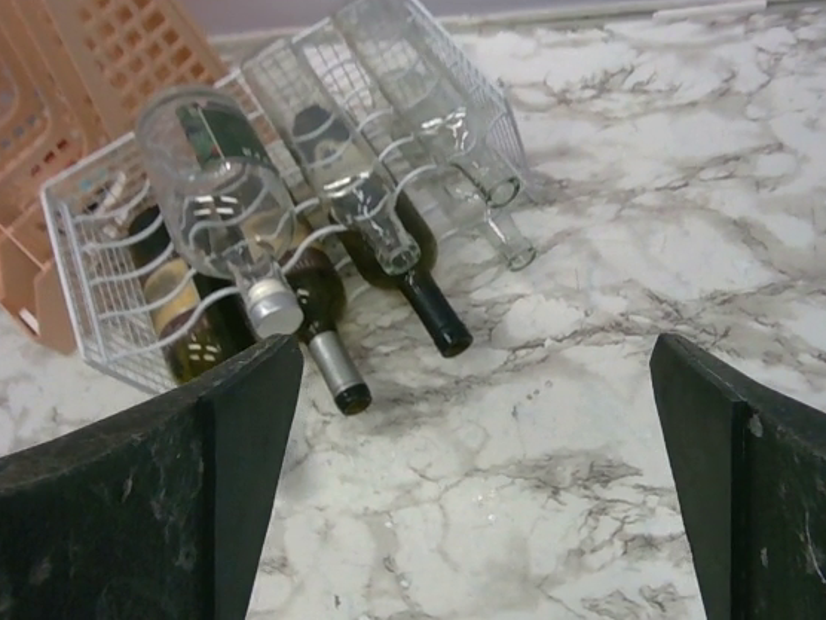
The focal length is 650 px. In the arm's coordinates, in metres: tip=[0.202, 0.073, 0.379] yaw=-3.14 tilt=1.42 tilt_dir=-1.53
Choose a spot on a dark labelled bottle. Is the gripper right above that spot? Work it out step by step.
Dark labelled bottle: at (412, 284)
Spot straight below the gripper: (602, 555)
Offset right in the image ≈ -0.139 m
Offset up in the image ≈ 0.208 m
Image right, in the arm's axes = (cos(yaw), sin(yaw)) = (cos(-3.14), sin(-3.14)) = (-1.000, -0.002)
Image up, in the arm's axes = (-sin(yaw), cos(yaw)) = (0.002, -1.000)
Move = offset right × image right + offset up × image up = -0.139 × (-1.000, -0.002) + 0.208 × (0.002, -1.000) = (0.139, -0.208) m
New position = tip + move = (0.202, 0.073) + (0.139, -0.208) = (0.341, -0.135) m
Length of the move = √(0.139² + (-0.208)²) = 0.250 m
Lined up (within 0.02 m)? 0.250 ≥ 0.02, so no
